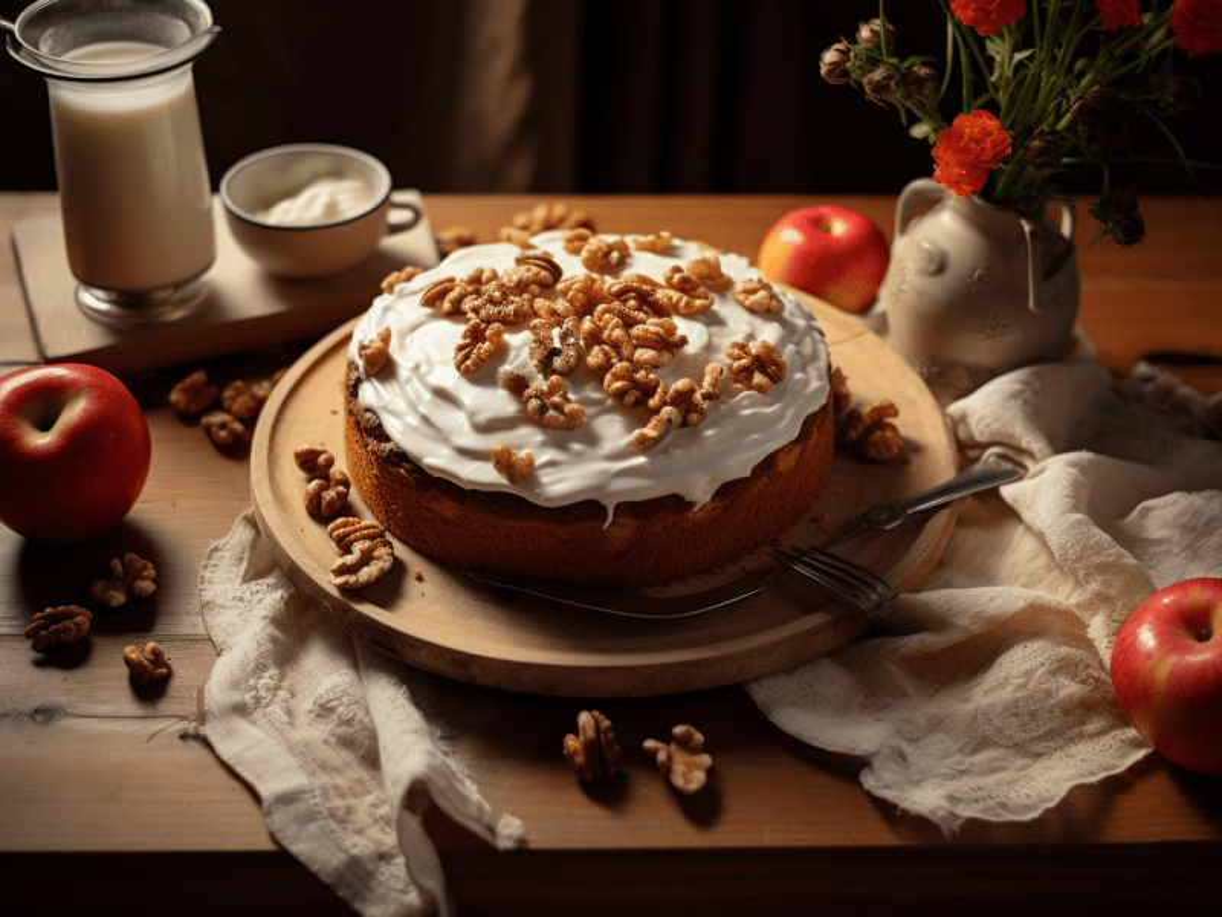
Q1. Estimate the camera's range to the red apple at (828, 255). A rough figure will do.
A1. I'd estimate 1.02m.

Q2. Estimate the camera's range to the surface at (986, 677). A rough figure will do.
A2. I'd estimate 0.79m.

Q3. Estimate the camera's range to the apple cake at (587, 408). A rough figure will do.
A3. I'd estimate 0.81m.

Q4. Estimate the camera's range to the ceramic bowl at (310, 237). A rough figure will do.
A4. I'd estimate 0.98m.

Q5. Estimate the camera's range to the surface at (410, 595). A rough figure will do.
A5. I'd estimate 0.81m.

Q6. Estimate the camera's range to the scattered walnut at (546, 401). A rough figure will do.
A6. I'd estimate 0.80m.

